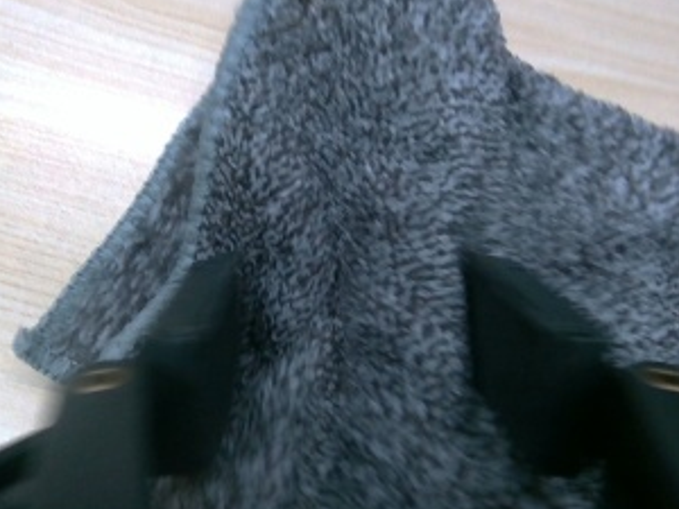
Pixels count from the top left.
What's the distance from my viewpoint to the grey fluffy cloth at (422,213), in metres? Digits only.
0.115
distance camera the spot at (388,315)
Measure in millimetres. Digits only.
100
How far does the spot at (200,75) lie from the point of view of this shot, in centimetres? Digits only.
14.3
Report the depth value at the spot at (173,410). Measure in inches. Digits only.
2.6
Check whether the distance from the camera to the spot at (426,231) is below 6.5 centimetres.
No
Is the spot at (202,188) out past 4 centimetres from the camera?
Yes
